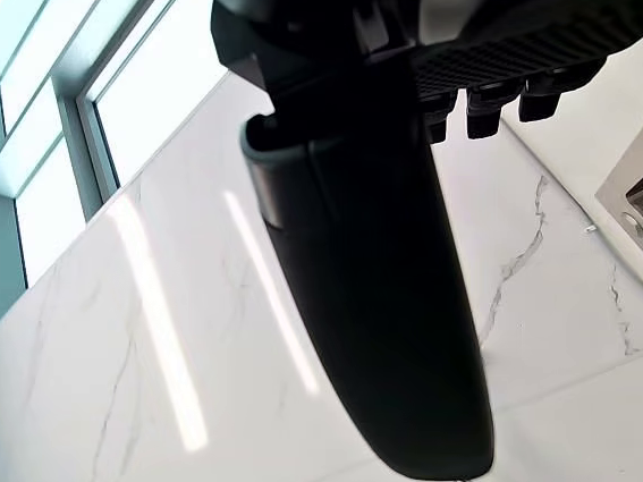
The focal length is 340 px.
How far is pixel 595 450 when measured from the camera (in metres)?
0.41

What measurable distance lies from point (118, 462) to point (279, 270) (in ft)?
1.54

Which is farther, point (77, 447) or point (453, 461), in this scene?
point (77, 447)

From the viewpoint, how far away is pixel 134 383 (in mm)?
661

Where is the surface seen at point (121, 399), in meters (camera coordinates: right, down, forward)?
(-0.379, 0.302, 0.664)

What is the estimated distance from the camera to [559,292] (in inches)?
15.91

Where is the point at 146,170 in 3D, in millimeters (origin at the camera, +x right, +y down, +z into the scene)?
(-374, -151, 752)

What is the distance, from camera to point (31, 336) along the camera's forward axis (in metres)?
0.79

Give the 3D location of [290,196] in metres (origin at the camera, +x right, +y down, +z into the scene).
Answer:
(-0.004, -0.006, 0.049)

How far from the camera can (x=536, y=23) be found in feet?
0.16

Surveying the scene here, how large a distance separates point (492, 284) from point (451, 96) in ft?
1.47

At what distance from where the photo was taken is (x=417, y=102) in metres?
0.04

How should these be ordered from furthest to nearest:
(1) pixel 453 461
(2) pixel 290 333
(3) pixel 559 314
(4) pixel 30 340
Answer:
(4) pixel 30 340, (2) pixel 290 333, (3) pixel 559 314, (1) pixel 453 461

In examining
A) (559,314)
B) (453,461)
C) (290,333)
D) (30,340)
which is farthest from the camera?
(30,340)

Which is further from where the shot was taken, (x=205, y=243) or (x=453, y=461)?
(x=205, y=243)

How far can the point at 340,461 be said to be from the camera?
1.640ft

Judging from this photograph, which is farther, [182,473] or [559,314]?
[182,473]

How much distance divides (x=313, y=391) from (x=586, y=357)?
366 millimetres

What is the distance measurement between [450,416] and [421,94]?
0.07m

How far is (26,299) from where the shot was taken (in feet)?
2.68

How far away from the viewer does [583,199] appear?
368 millimetres

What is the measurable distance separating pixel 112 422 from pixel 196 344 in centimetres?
23.6

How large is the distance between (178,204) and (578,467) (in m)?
0.77
